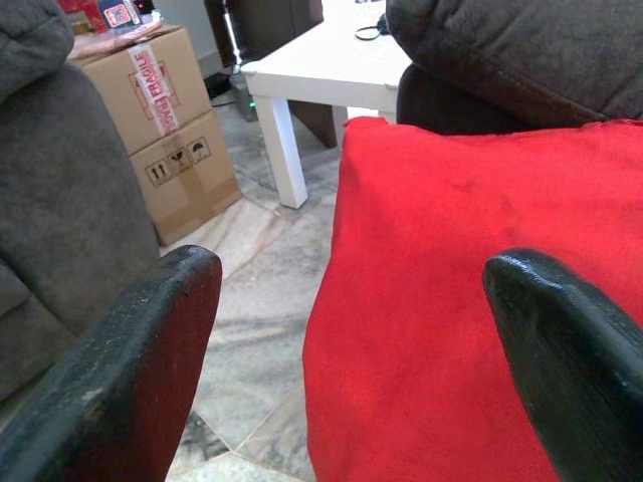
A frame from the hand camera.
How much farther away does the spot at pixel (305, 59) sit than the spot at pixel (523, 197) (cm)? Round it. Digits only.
53
